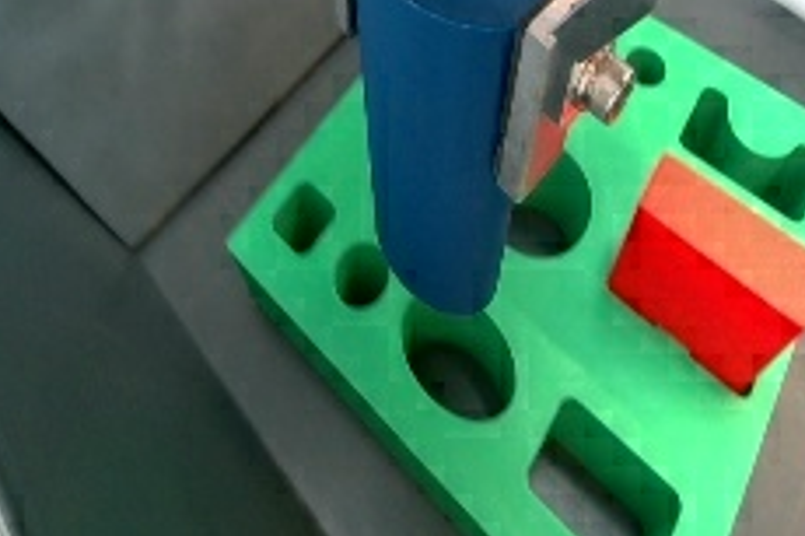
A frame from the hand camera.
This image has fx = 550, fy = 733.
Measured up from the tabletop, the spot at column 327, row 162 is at 49 mm.
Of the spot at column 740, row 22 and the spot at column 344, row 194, the spot at column 344, row 194 is higher.
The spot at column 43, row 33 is 80 mm above the tabletop.
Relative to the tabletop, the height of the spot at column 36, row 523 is 141 mm.
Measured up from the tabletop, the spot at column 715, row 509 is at 49 mm.
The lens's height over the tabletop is 281 mm.
